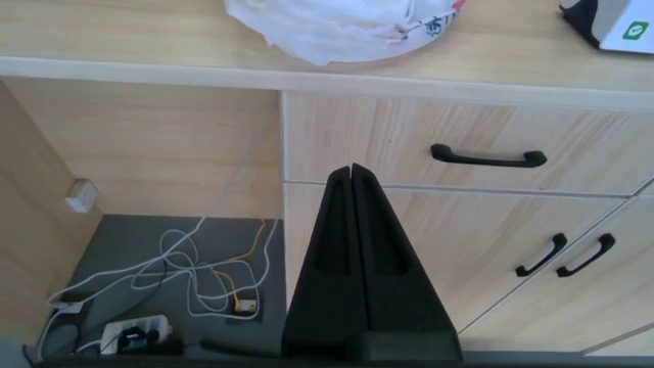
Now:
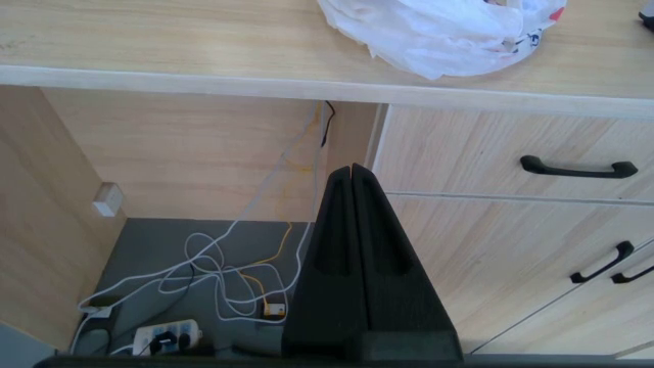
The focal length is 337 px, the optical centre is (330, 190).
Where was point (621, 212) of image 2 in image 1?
[547, 203]
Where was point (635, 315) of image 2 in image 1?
[591, 310]
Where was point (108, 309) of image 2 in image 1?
[79, 304]
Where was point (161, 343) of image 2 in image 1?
[129, 339]
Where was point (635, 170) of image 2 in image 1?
[544, 159]
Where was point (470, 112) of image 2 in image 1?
[366, 99]
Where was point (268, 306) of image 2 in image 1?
[239, 302]
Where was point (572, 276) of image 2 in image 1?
[517, 269]
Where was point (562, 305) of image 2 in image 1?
[517, 299]
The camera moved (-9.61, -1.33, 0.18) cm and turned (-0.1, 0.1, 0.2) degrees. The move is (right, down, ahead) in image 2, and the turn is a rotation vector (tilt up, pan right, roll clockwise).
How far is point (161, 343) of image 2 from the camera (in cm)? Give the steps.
Match in image 1: (129, 339)
Lens distortion: small
Corrected for the turn = (129, 339) rotated by (0.1, -0.1, -0.2) degrees = (129, 339)
Disparity in x = 129 - 161 = -32 px
Pixels from centre = 129 - 330 = -201 px
Depth = (focal length × move right - pixels from centre × move ahead) / disparity = (337 × (-9.61) - (-201) × 0.18) / (-32) = (-3238.57 - (-36.18)) / (-32) = -3202.39 / (-32) = 100.1 cm
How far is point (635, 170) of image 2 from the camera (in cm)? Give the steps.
Match in image 1: (544, 159)
Lens distortion: small
Corrected for the turn = (544, 159) rotated by (0.1, -0.1, -0.2) degrees = (543, 158)
Disparity in x = 543 - 635 = -92 px
Pixels from centre = 543 - 330 = 213 px
Depth = (focal length × move right - pixels from centre × move ahead) / disparity = (337 × (-9.61) - 213 × 0.18) / (-92) = (-3238.57 - 38.34) / (-92) = -3276.91 / (-92) = 35.6 cm
